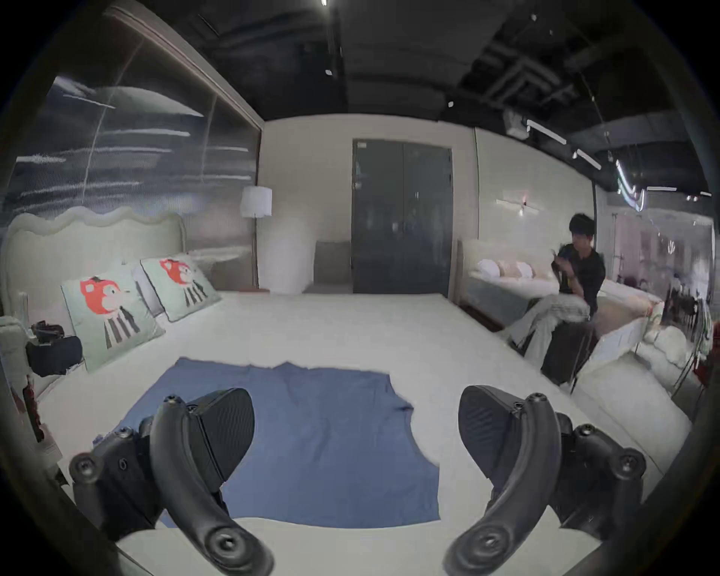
In the real scene, the spot at pixel (416, 262) and the spot at pixel (385, 112) are separated by 7.5 feet, point to point.
Seen from the camera, of the spot at pixel (416, 262) and the spot at pixel (330, 249) the further one is the spot at pixel (416, 262).
From the look of it, the spot at pixel (279, 400) is 1.4 feet from the camera.
The estimated distance from the spot at pixel (288, 275) to the spot at pixel (416, 260) is 5.9 feet.
The estimated depth of the spot at pixel (416, 260) from the camera is 9.6 feet.
